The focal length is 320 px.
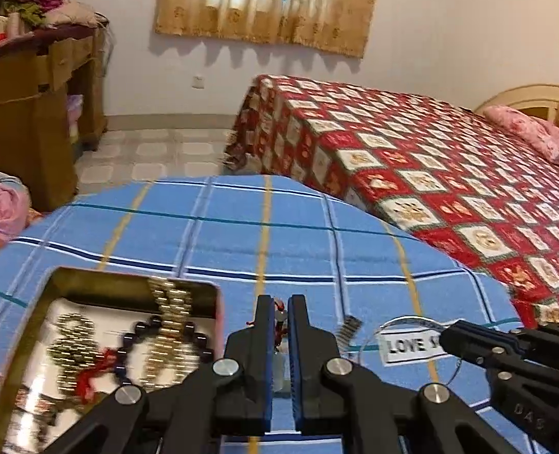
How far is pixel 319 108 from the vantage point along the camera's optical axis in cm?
90.5

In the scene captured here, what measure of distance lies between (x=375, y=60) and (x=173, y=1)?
154.9 cm

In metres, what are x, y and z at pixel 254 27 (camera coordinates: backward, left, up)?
(-1.758, 0.159, 1.293)

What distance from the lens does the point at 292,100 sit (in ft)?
3.085

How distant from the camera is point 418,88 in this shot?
2.368 m

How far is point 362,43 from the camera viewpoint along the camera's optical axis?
6.575 ft

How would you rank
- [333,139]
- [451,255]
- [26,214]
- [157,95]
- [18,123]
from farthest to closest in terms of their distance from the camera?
[157,95] → [26,214] → [18,123] → [333,139] → [451,255]

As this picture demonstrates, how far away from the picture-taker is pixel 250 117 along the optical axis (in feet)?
4.546

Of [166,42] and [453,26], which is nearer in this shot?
[166,42]

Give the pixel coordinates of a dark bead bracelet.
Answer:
(151, 332)

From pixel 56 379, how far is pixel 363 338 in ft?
0.851

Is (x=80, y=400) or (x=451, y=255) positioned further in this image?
(x=451, y=255)

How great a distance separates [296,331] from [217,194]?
1.065ft

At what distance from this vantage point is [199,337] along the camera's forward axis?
0.231 metres

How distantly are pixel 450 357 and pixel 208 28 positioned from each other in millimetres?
2098

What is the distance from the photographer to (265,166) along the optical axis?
117.0 cm

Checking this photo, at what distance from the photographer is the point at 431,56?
2.183 m

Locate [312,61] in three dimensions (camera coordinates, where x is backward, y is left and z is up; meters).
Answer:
(-2.081, -0.246, 1.208)
